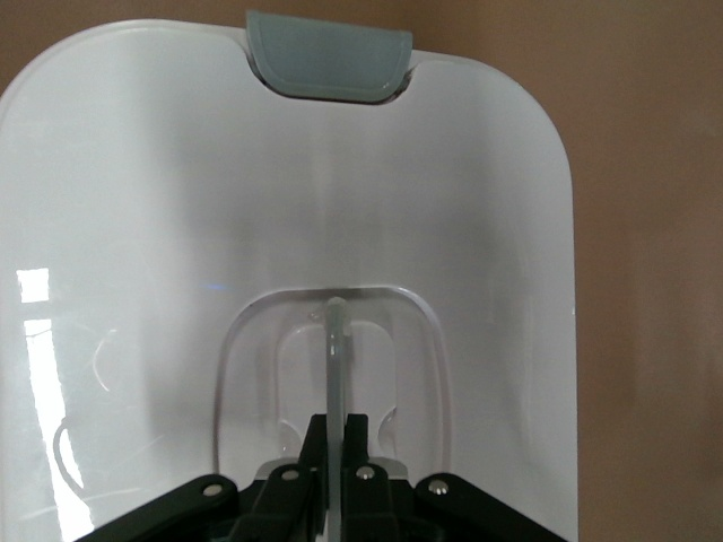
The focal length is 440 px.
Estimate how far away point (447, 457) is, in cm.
23.0
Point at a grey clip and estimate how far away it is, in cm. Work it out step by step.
Position in the image: (329, 54)
Endpoints: (248, 51), (407, 72)
Apparent size = sqrt((407 - 248)**2 + (72 - 51)**2) = 160 px
True size ~ 7.1 cm
Depth = focal length * true size / apparent size = 440 * 7.1 / 160 = 19.5 cm
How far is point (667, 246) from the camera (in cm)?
42.2
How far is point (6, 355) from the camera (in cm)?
16.6
